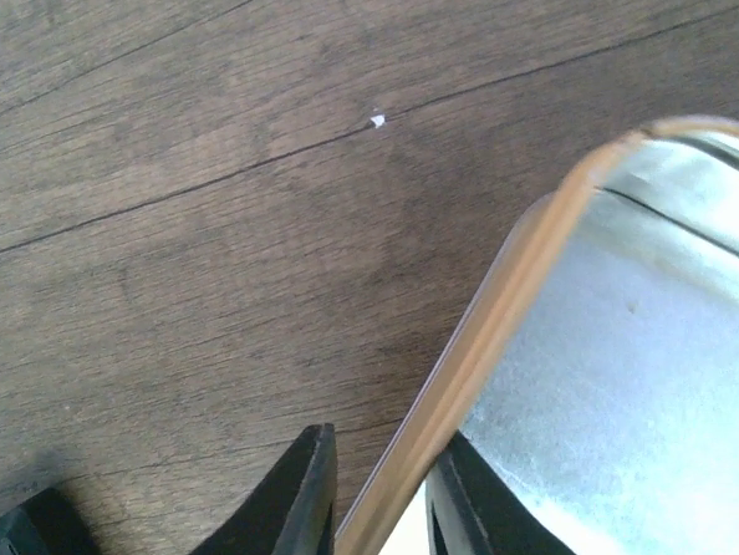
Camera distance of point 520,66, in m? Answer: 0.136
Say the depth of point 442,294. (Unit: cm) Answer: 13.7
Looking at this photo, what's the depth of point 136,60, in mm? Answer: 150
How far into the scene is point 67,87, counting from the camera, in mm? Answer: 152
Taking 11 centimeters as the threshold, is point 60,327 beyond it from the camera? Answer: Yep
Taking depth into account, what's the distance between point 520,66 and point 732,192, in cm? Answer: 6.5
